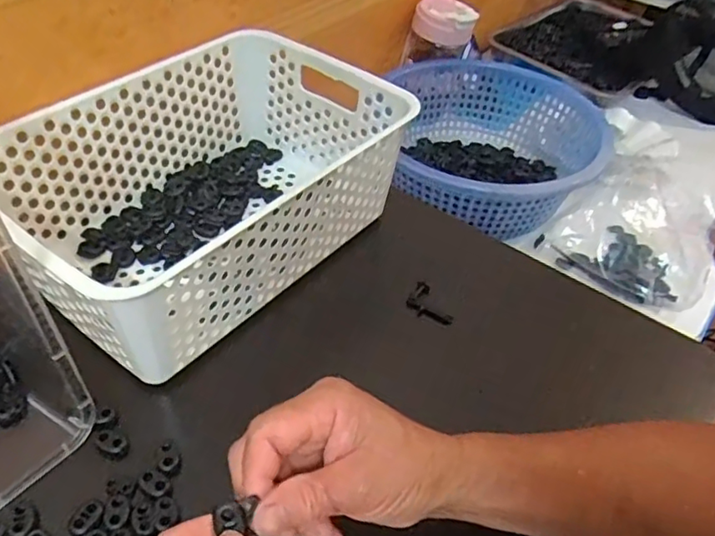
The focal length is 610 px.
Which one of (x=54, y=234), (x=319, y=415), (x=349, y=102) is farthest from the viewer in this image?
(x=349, y=102)

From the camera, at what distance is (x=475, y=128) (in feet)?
2.754

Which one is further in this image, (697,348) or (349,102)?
(349,102)

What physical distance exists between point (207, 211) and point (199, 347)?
0.156 m

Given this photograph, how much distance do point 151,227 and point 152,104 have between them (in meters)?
0.106

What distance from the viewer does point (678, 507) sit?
317 millimetres

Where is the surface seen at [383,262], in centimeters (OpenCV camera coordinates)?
(2.2, -0.5, 52.1)

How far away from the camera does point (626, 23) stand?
1.014m

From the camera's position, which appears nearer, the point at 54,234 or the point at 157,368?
the point at 157,368

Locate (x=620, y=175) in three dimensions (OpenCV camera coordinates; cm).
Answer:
(31.9, -11.3, 75.5)

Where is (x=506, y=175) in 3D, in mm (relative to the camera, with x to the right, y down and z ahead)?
(178, -111, 739)

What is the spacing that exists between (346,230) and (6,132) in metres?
0.267

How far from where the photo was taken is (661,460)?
32.1 cm

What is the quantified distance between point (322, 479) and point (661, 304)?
485 millimetres

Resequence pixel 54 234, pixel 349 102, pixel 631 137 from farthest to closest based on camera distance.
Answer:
pixel 631 137, pixel 349 102, pixel 54 234

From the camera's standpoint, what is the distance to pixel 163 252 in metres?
0.500

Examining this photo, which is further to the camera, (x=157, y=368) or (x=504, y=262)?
(x=504, y=262)

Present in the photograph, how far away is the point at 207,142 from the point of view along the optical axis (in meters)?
0.586

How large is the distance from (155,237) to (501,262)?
298 millimetres

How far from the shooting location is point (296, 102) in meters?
0.584

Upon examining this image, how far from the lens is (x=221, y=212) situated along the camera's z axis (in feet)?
1.753

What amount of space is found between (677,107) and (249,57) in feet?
2.201

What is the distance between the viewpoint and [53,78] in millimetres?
449
